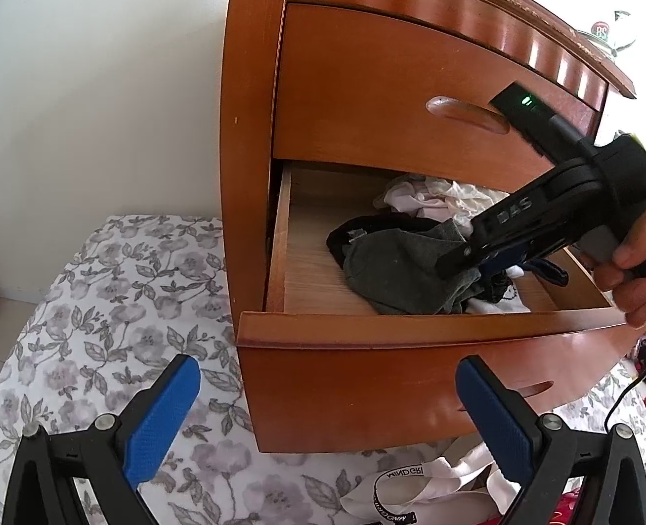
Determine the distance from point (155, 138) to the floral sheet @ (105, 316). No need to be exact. Roughly 41 cm
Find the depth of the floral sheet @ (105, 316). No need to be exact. Roughly 42 cm
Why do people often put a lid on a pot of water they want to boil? A lid traps heat, so the water boils sooner.
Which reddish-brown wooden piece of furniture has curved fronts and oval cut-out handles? A chest of drawers
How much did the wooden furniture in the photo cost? I can't tell its price from the photo.
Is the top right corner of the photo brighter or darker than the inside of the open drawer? It is brighter, looking almost washed out to white.
